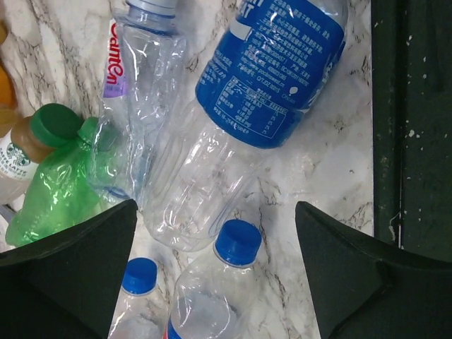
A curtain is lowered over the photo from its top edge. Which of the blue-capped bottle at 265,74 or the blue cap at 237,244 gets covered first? The blue-capped bottle.
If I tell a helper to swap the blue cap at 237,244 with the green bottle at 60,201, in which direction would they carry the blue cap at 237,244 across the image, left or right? Left.
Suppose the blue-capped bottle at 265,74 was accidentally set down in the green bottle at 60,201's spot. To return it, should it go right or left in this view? Right.
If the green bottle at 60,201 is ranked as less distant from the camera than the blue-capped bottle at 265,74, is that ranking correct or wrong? Wrong.
